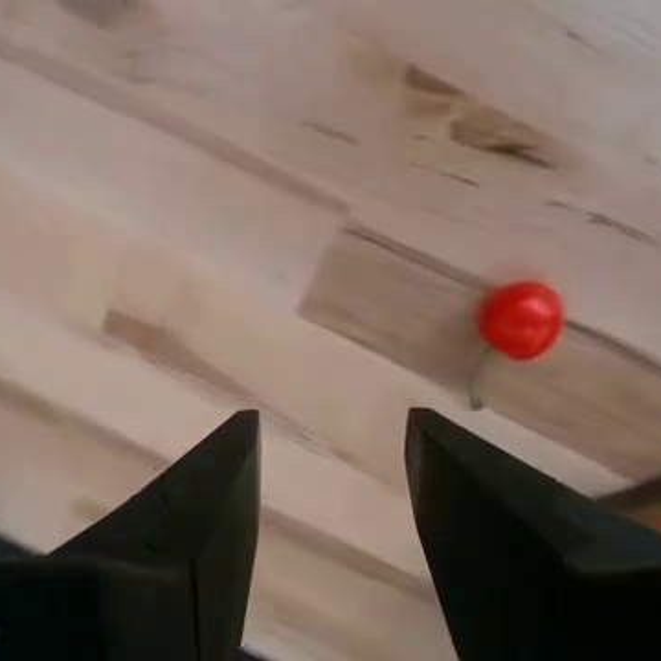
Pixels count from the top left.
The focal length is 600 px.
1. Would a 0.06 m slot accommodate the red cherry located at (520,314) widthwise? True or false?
true
